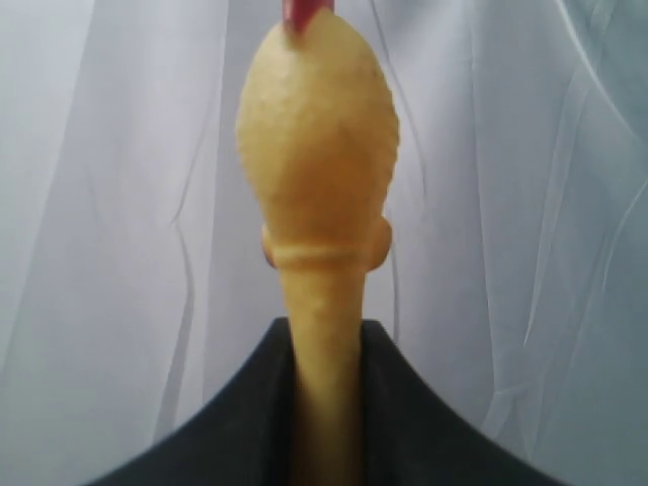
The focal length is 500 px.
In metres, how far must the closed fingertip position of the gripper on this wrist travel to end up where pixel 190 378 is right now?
0.280

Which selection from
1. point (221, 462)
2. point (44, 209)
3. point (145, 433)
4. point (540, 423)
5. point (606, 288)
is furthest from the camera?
point (606, 288)

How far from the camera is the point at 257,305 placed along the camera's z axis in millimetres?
392

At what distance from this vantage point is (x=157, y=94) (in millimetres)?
423

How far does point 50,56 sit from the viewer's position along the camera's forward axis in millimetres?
419

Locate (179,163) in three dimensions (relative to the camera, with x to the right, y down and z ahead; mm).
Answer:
(-118, -47, 411)

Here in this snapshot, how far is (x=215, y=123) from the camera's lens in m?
0.425

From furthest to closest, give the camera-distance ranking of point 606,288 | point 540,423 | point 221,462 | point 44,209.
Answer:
1. point 606,288
2. point 540,423
3. point 44,209
4. point 221,462

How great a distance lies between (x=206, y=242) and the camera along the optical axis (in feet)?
1.305

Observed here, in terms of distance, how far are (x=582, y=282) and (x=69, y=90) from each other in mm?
479

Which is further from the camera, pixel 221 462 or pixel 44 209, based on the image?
pixel 44 209

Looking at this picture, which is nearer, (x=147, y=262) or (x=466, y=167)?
(x=147, y=262)

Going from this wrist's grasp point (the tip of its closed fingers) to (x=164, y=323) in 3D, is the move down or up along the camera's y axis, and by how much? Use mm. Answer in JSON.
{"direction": "down", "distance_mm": 46}

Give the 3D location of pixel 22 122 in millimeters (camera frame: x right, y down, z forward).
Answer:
(-239, -78, 401)

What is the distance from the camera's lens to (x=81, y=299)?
0.371 m

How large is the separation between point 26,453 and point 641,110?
634 millimetres

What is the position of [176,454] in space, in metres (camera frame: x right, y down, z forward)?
(-0.019, 0.030, 0.065)

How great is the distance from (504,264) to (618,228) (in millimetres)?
130

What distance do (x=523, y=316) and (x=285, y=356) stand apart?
1.300 feet

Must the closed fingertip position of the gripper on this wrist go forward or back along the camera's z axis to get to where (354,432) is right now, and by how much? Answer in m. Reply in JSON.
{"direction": "back", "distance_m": 0.021}

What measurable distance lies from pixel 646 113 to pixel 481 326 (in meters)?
0.309

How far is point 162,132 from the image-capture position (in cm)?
41.6

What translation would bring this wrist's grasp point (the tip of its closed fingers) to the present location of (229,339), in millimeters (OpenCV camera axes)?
(-73, 60, 261)

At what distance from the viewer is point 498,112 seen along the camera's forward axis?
1.641 feet

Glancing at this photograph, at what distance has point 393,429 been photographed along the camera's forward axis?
72 mm

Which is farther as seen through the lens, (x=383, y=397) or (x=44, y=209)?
(x=44, y=209)

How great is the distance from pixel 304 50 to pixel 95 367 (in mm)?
340
